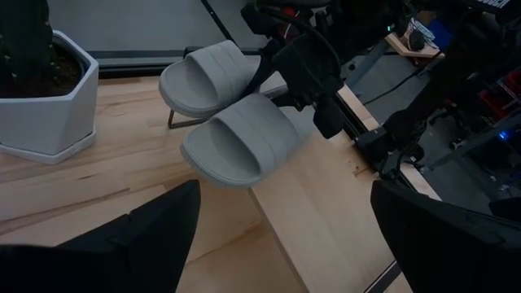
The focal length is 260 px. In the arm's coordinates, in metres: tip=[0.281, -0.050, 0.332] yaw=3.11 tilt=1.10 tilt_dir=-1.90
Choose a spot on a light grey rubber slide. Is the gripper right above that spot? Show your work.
Light grey rubber slide: pixel (203, 81)
Going straight down, the gripper lands: below the picture
Error right in the picture ≈ -0.016 m
Error up in the picture ≈ 0.245 m
Picture right, in the arm's axes = (cos(yaw), sin(yaw)) = (cos(3.11), sin(3.11)) = (-1.000, 0.032)
Picture up, in the arm's axes = (-sin(yaw), cos(yaw)) = (-0.032, -1.000)
Move = error right × picture right + error up × picture up = -0.016 × (-1.000, 0.032) + 0.245 × (-0.032, -1.000) = (0.008, -0.246) m
Target = tip + move = (0.281, -0.050) + (0.008, -0.246) = (0.289, -0.296) m
Length of the move = √(0.008² + (-0.246)²) = 0.246 m
Lined up (within 0.02 m)? 0.246 ≥ 0.02, so no
